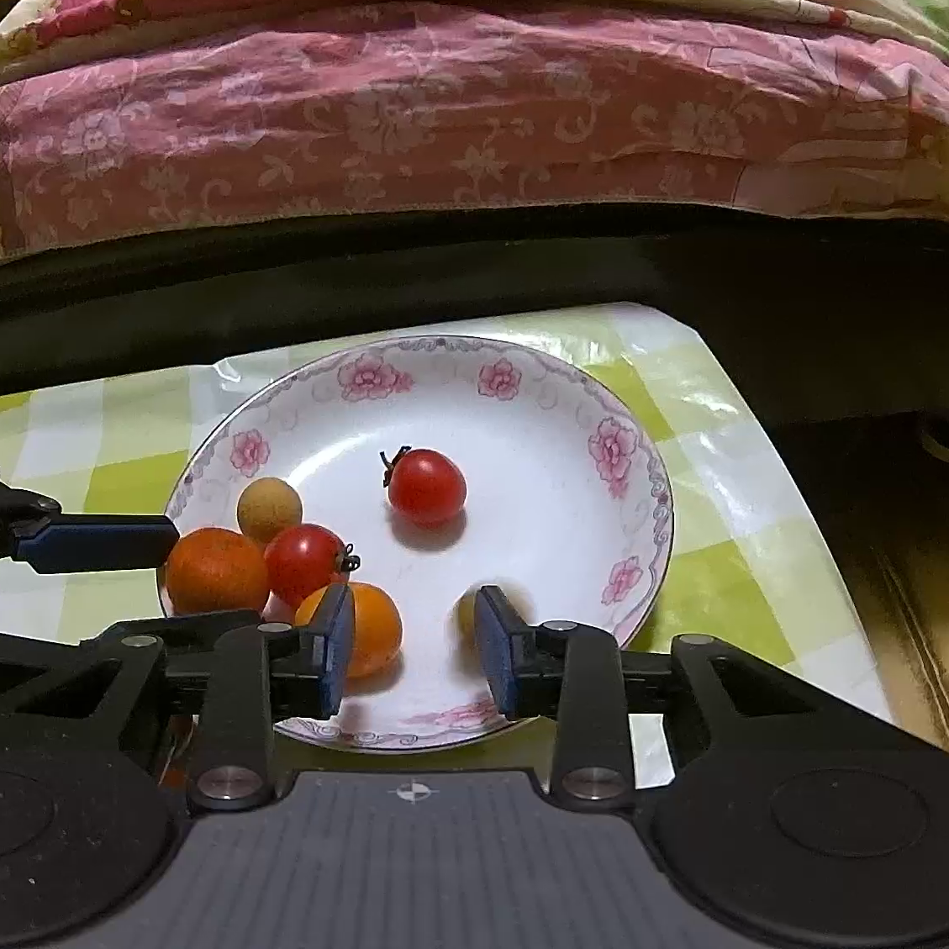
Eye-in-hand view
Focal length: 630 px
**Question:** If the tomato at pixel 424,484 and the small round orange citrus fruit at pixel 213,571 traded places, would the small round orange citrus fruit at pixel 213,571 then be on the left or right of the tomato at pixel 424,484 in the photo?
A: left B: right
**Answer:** B

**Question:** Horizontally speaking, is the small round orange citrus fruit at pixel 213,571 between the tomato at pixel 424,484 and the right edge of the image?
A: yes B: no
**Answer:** B

